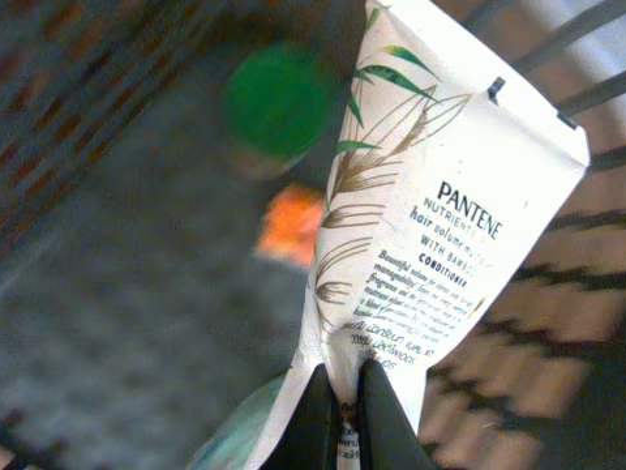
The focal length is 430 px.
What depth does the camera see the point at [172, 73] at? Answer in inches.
12.4
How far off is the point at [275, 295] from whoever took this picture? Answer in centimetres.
35.1
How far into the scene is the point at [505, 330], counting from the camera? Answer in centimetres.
20.9
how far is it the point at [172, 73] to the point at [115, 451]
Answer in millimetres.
279
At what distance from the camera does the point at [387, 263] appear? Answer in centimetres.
8.7
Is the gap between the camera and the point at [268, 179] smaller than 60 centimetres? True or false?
true
